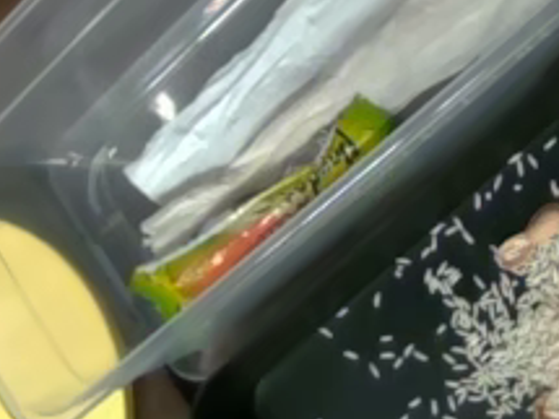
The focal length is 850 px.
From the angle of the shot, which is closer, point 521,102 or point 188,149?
point 521,102

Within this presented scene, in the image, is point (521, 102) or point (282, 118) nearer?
point (521, 102)

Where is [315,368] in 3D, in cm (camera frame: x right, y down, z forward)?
(1.8, 7.0, 38.0)

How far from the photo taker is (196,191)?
0.383m

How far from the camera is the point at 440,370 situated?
1.167ft

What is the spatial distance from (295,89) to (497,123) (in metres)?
0.089

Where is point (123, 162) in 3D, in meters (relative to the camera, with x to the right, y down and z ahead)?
(-0.072, -0.023, 0.410)

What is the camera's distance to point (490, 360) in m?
0.347

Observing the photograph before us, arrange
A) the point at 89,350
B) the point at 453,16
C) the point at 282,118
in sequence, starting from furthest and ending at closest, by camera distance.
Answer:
the point at 89,350
the point at 282,118
the point at 453,16

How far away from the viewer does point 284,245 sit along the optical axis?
1.033 feet

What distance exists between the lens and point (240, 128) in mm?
373

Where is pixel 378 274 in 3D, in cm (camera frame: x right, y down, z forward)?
(4.4, 2.8, 36.7)

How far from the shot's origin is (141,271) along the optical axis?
1.277 ft

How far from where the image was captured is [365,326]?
0.370m

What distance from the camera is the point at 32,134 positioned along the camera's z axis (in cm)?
38.3

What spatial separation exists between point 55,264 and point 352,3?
0.598ft

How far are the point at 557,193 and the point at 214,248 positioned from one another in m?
0.148

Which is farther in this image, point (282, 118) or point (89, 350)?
point (89, 350)

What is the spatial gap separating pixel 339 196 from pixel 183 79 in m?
0.129

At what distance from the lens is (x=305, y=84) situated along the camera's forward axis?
365 millimetres

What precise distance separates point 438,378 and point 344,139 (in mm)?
109

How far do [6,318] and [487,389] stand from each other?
202 millimetres

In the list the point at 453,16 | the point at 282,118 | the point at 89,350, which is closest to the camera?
the point at 453,16
